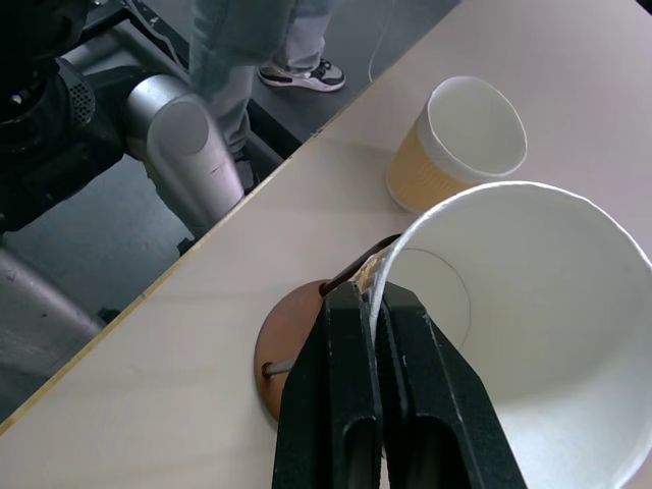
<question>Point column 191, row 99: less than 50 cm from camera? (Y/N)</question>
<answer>Y</answer>
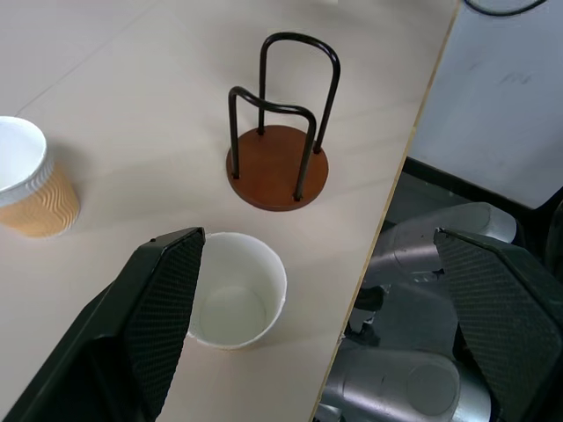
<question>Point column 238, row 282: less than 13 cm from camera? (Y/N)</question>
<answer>N</answer>
